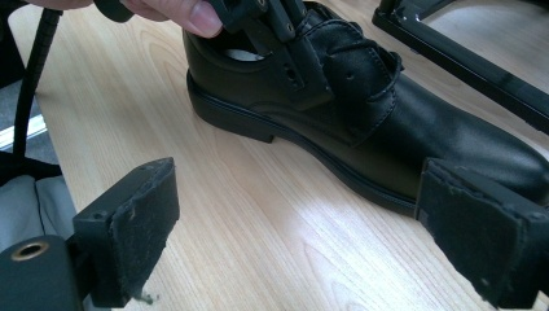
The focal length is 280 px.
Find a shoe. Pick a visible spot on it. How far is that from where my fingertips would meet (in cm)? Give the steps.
Where the fingertips would meet: at (296, 171), depth: about 11.2 cm
Shoe: at (368, 121), depth: about 17.0 cm
Forward = object depth - fingertip depth = 17.0 - 11.2 = 5.8 cm
Right of the fingertips: about 4.8 cm
Down from the fingertips: about -2.7 cm
Distance = sqrt(forward^2 + right^2 + down^2) = sqrt(5.8^2 + 4.8^2 + (-2.7)^2) = 8.0 cm
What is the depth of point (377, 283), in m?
0.19
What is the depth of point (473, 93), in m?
0.27
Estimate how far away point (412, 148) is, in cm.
17.1
